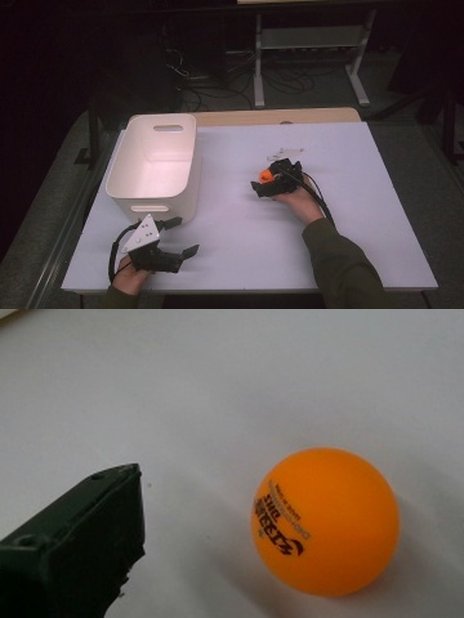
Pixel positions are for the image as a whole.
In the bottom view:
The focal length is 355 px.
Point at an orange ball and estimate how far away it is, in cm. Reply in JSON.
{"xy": [326, 521], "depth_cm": 8.2}
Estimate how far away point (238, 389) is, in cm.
15.2
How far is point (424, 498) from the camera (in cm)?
12.2
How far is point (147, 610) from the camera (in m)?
0.106
